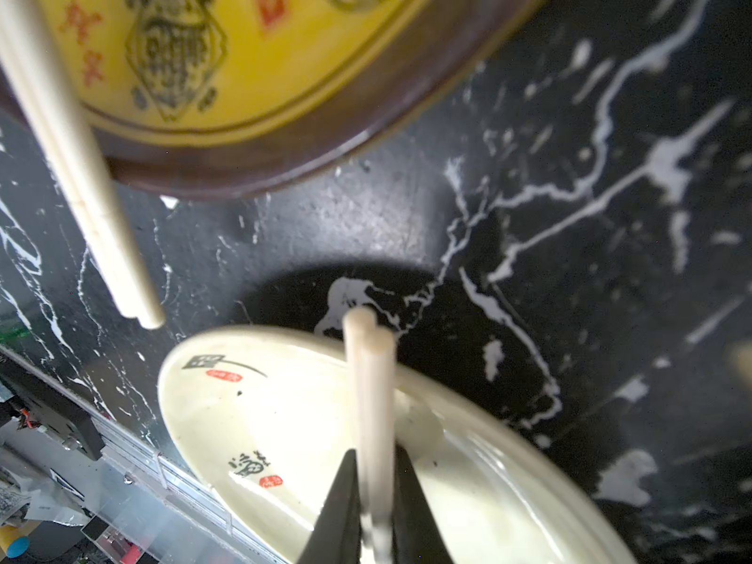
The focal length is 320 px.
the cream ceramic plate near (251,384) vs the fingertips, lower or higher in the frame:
Higher.
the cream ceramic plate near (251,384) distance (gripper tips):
0.053 metres.
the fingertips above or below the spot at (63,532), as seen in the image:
Above.
